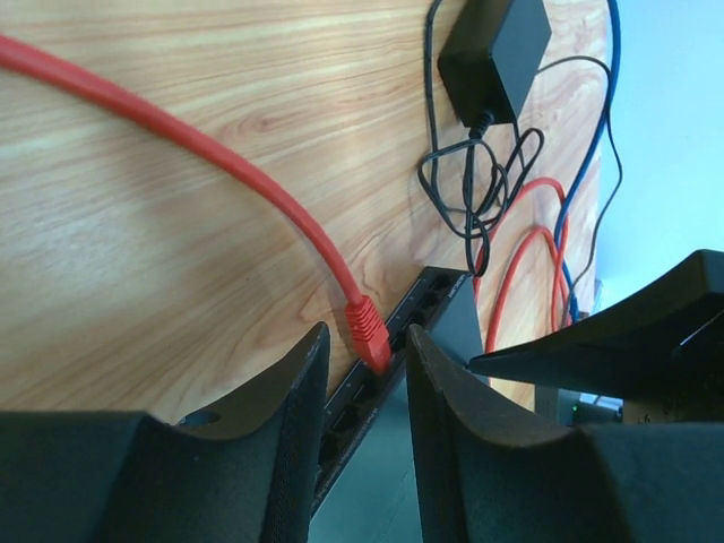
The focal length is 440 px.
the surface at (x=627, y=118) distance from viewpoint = 64.9 cm
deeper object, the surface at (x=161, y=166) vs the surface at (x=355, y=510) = the surface at (x=355, y=510)
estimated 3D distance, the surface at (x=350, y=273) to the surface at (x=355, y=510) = 8.9 cm
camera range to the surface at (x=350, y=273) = 17.0 cm
